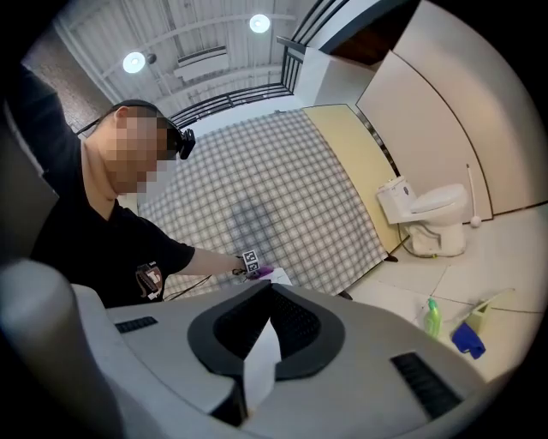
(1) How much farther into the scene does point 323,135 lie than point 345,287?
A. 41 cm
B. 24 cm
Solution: B
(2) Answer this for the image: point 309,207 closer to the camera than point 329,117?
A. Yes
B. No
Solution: A
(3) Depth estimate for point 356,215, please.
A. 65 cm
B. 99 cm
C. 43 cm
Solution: B
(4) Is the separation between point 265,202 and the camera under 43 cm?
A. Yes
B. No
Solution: B
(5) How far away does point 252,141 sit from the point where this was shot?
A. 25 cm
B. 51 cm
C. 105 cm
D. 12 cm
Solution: C
